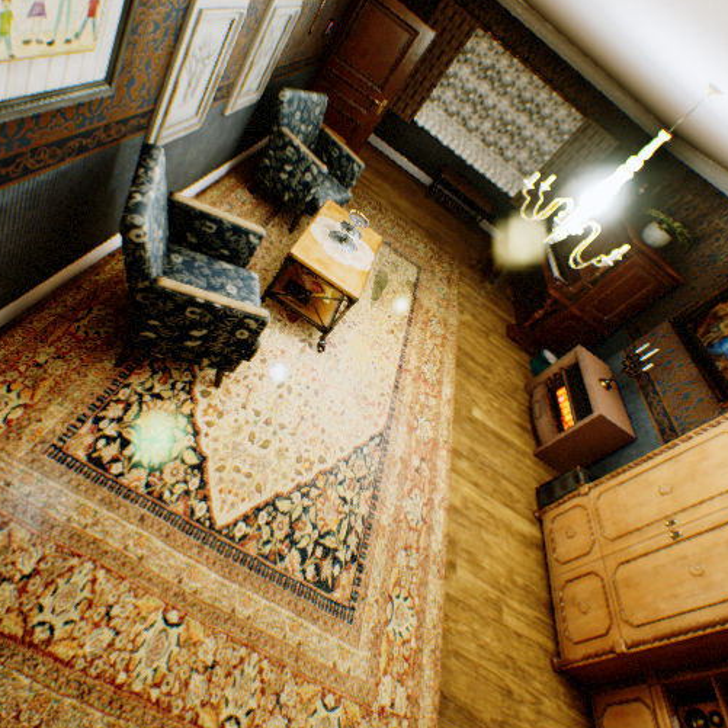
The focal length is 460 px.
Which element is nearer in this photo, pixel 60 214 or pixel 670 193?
pixel 60 214

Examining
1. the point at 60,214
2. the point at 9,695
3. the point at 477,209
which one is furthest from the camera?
the point at 477,209

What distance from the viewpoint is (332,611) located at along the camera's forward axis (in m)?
2.92

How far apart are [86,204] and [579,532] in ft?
15.0

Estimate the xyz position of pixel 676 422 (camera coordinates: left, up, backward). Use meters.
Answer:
(-3.03, -0.54, -4.68)

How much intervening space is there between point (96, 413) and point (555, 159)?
8.65 m

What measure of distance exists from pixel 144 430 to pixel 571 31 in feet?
21.3

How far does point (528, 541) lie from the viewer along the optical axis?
444 cm

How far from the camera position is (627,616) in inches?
137

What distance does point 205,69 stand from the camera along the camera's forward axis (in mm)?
3046

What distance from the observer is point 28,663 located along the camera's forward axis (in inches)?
79.0

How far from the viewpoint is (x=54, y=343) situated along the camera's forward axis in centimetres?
286

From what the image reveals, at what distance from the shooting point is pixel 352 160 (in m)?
5.28

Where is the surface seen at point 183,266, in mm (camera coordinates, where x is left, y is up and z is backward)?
(1243, 679, -3113)

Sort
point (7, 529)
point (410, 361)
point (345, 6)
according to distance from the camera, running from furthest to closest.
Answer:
point (345, 6) > point (410, 361) > point (7, 529)

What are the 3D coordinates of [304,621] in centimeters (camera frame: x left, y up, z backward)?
(35, -148, -279)

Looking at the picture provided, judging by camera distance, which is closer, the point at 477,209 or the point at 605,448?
the point at 605,448

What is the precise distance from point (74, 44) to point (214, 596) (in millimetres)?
2658

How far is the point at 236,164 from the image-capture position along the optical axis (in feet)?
17.8

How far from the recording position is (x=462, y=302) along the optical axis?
6.79 meters

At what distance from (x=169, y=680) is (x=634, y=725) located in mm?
3056

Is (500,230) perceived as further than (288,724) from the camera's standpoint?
Yes

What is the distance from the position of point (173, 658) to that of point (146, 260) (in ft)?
6.49
